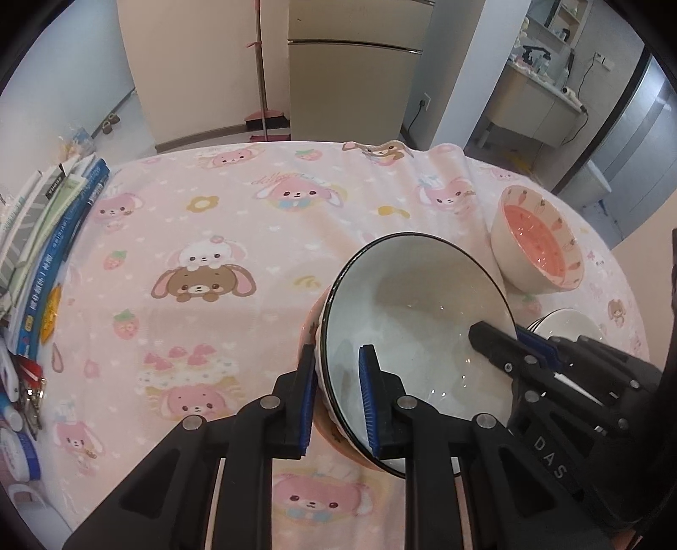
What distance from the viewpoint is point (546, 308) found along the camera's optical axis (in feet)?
0.716

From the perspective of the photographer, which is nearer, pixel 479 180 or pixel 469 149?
pixel 479 180

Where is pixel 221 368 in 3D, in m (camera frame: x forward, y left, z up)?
(0.167, 0.084, -0.060)

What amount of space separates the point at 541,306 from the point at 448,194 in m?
0.166

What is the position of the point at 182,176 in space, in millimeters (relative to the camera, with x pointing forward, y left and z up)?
(247, 184, 128)

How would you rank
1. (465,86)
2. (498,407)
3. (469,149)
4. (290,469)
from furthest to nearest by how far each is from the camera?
(469,149) → (465,86) → (290,469) → (498,407)

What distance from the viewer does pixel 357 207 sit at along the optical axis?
0.244 meters

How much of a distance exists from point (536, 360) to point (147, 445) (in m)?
0.261

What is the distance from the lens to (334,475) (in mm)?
142

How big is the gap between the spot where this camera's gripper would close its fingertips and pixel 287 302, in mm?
81

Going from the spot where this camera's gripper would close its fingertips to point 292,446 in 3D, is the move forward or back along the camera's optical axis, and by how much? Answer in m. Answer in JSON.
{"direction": "back", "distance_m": 0.066}

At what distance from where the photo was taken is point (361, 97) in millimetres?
875

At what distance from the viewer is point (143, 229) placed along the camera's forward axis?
0.694 ft

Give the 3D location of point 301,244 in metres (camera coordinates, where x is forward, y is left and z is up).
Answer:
(0.222, 0.032, 0.035)

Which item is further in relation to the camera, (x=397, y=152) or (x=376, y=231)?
(x=397, y=152)

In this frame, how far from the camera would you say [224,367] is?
0.550ft

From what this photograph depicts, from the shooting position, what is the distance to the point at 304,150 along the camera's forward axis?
27.7cm

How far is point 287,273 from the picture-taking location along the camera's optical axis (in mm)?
210

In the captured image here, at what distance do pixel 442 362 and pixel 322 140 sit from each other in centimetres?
119.0

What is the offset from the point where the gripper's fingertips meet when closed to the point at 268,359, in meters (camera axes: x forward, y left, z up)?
(0.044, 0.049, -0.018)

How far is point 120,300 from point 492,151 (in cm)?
231.8

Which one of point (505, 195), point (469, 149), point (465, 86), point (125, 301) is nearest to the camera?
point (125, 301)

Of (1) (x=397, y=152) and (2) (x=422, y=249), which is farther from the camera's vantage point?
(1) (x=397, y=152)

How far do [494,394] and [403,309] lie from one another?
0.235ft

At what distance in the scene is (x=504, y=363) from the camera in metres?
0.112

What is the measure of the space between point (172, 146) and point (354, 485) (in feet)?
6.282

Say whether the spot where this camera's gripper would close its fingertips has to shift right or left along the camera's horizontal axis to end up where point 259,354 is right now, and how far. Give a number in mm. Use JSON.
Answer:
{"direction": "left", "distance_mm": 56}
